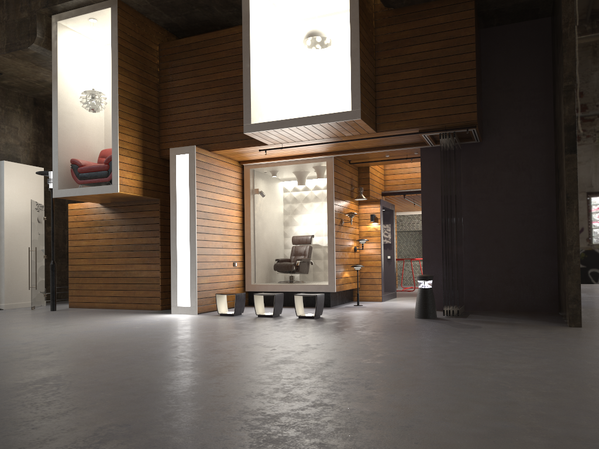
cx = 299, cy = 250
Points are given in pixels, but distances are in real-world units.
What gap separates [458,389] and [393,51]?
645 cm

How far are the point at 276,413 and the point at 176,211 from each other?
6.95m

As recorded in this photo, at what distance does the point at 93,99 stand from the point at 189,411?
8124mm

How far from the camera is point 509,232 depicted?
9109 mm

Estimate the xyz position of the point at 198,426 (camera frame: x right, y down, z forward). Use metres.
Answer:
(-0.58, 1.01, 2.97)

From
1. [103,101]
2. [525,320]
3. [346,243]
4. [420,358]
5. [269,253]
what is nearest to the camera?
[420,358]

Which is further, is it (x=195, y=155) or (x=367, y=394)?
(x=195, y=155)

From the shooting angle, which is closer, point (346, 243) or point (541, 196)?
point (541, 196)

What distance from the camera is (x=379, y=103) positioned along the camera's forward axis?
8.61 metres

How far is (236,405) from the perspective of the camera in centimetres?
339

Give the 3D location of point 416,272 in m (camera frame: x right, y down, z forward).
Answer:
(4.29, 0.80, 19.07)

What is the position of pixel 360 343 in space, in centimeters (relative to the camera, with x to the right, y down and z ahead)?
(69, 105, 585)

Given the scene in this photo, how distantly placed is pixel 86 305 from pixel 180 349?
20.7 ft

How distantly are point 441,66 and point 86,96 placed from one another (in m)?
6.44

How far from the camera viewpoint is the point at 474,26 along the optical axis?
8.04 metres

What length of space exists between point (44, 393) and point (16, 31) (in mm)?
8891

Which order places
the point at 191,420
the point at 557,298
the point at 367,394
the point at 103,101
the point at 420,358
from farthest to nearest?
the point at 103,101, the point at 557,298, the point at 420,358, the point at 367,394, the point at 191,420

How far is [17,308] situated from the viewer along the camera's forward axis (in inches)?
447

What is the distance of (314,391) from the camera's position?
3708 mm

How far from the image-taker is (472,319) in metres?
8.00

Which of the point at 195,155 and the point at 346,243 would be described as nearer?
the point at 195,155

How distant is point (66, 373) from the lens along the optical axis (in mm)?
4477

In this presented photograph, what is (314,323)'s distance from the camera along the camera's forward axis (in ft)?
25.8
